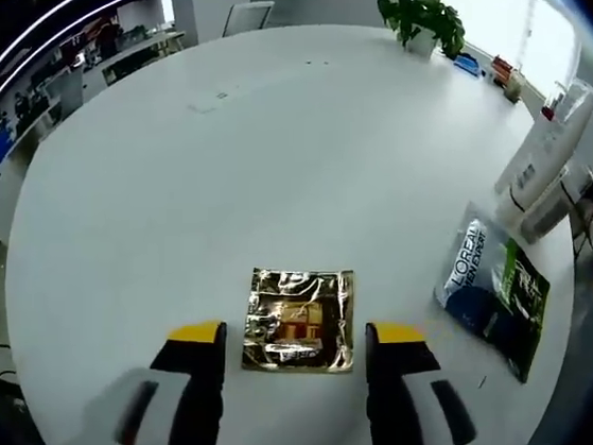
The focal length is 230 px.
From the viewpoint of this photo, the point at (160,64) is 469 mm away.
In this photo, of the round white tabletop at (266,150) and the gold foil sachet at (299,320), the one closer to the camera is the gold foil sachet.
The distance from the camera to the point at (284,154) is 202 mm.
